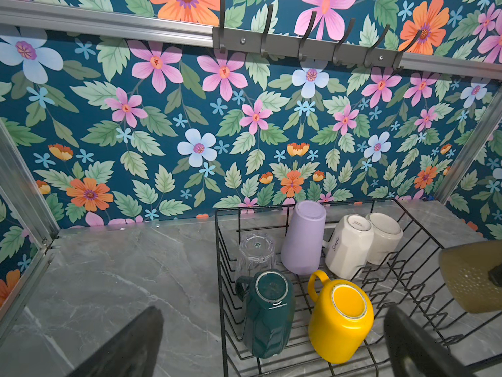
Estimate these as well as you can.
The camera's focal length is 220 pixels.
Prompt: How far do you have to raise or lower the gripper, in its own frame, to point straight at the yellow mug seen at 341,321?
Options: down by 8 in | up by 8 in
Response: down by 8 in

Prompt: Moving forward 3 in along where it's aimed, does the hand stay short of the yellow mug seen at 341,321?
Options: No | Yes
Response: Yes

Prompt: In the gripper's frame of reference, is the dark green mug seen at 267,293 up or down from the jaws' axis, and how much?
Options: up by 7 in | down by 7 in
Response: down by 7 in

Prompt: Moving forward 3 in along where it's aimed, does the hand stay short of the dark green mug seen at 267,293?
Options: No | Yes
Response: Yes

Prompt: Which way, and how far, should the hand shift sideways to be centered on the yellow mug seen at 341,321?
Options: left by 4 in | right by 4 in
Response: right by 4 in

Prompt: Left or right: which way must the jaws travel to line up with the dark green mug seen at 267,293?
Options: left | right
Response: left

